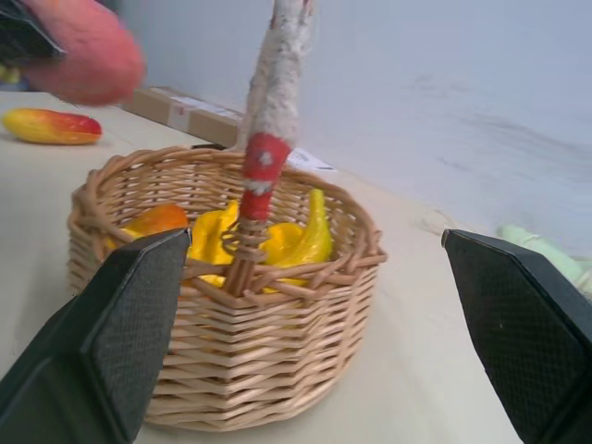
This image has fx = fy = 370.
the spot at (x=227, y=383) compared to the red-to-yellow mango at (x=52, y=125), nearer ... spot at (x=227, y=383)
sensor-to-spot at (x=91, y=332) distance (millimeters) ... 56
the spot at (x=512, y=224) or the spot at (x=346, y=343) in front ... spot at (x=346, y=343)
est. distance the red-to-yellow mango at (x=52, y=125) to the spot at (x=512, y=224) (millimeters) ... 768
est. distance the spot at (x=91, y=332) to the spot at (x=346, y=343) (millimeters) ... 177
